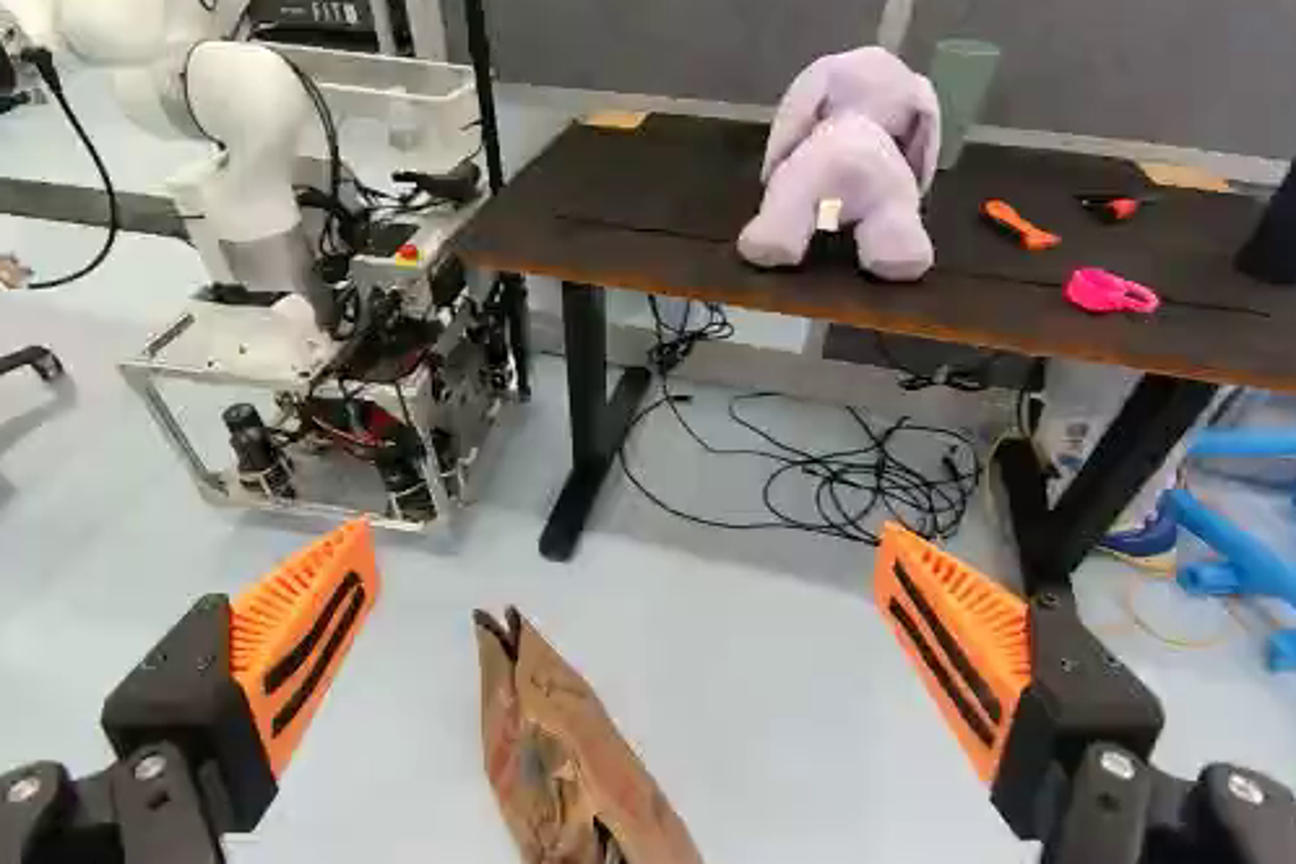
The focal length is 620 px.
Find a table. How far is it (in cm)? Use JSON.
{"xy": [633, 209], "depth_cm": 86.1}
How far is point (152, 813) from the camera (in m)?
0.098
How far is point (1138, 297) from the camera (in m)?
0.685
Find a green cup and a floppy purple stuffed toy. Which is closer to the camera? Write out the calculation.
Green cup: pixel (966, 102), depth ≈ 93.6 cm
Floppy purple stuffed toy: pixel (847, 173), depth ≈ 66.5 cm
Depths: 66.5 < 93.6
Answer: floppy purple stuffed toy
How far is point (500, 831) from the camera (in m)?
0.855
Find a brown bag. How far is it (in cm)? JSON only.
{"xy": [589, 826], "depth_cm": 59.9}
